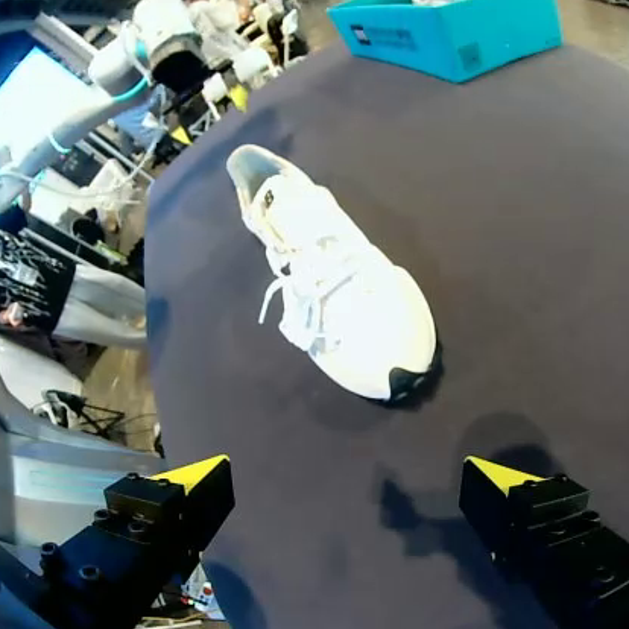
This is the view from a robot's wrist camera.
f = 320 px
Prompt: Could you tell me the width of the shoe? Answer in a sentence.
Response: The width across the shoe works out to 3.5 in.

